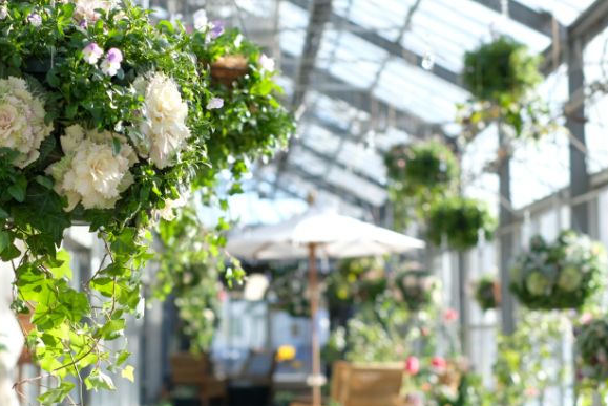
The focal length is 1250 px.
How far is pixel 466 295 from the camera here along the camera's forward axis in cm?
1478

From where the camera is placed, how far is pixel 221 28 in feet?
10.5

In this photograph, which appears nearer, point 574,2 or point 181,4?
point 574,2

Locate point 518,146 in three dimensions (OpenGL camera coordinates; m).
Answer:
(1.76, 0.46, -10.42)

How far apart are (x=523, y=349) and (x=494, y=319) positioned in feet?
14.3

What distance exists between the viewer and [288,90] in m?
14.9

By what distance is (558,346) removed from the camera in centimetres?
977

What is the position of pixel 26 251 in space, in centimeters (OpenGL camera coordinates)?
(-47, -8, -210)

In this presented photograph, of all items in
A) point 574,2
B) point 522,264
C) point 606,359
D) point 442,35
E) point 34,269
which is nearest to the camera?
point 34,269

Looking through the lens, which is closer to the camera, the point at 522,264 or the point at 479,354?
the point at 522,264

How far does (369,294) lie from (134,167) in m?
13.5

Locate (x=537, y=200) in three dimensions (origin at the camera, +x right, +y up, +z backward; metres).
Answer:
(2.01, 0.02, -10.93)

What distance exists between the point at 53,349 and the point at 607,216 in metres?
7.30

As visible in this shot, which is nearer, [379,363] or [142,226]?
[142,226]

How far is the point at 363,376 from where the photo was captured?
1067 cm

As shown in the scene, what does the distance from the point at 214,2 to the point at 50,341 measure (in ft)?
25.3

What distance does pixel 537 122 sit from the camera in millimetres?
7635

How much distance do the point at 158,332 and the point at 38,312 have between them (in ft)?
51.5

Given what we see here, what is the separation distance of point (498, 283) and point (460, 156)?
1334 millimetres

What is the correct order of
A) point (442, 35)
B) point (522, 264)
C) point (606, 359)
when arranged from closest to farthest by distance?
1. point (606, 359)
2. point (522, 264)
3. point (442, 35)

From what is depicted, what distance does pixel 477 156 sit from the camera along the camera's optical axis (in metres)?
12.9

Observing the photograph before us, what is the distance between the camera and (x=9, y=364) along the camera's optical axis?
16.0ft

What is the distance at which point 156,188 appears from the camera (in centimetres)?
209
